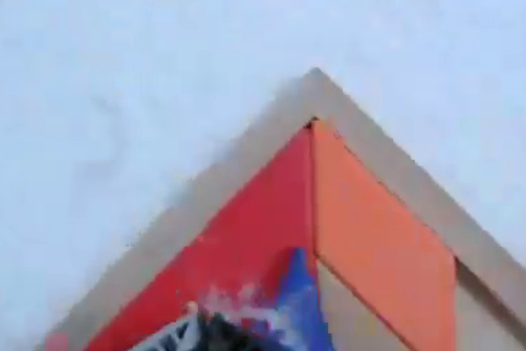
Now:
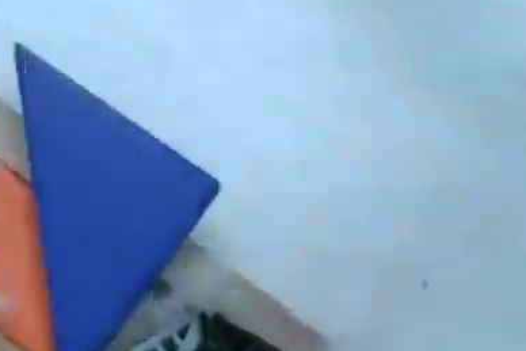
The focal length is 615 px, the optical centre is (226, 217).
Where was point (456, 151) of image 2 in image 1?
out of view
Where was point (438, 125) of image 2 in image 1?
out of view
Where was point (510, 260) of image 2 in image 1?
out of view
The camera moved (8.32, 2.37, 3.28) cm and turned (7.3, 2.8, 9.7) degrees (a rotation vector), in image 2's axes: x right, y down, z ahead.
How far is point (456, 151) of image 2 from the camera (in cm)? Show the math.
Same point in image 1: out of view, so can't triangulate
Depth by eye ≈ 11.9 cm
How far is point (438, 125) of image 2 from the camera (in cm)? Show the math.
Same point in image 1: out of view, so can't triangulate
Depth by eye ≈ 12.0 cm
